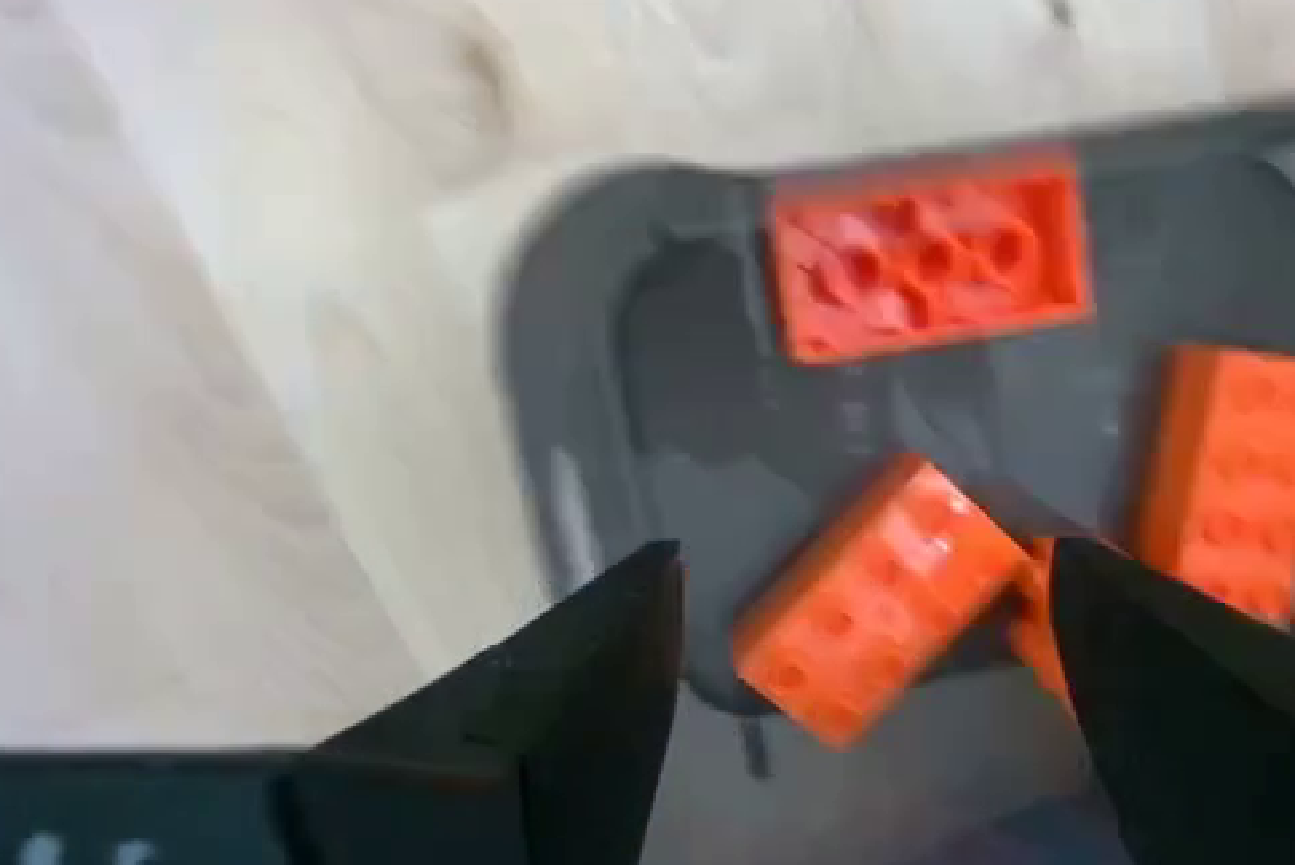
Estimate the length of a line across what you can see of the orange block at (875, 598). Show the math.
Physical size ≈ 6.1 cm
Edge pixels: (775, 704), (967, 502)
Size in the image = √((967 - 775)² + (704 - 502)²) = 279 px
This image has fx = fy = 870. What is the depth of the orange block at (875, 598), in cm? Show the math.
Depth = focal length × physical size / size in the image = 870 × 6.1 / 279 = 19.0 cm
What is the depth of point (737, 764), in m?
0.216
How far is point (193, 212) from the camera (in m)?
0.182
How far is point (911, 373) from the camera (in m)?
0.206
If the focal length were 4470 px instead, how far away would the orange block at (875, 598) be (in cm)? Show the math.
Depth = focal length × physical size / size in the image = 4470 × 6.1 / 279 = 97.7 cm
